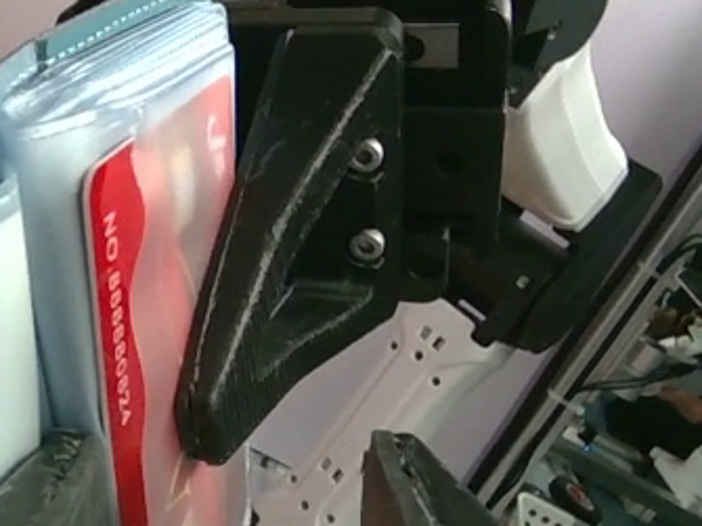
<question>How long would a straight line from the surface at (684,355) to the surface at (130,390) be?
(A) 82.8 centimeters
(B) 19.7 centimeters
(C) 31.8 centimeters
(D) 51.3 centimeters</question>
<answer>A</answer>
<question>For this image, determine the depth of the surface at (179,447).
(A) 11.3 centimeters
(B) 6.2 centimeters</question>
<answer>A</answer>
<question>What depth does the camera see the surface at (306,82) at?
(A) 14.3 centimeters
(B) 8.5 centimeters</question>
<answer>A</answer>
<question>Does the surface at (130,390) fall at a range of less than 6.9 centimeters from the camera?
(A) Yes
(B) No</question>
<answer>B</answer>
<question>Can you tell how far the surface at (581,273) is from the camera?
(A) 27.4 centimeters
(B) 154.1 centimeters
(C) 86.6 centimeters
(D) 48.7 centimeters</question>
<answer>D</answer>
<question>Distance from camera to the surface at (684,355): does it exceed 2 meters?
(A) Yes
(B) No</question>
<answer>B</answer>
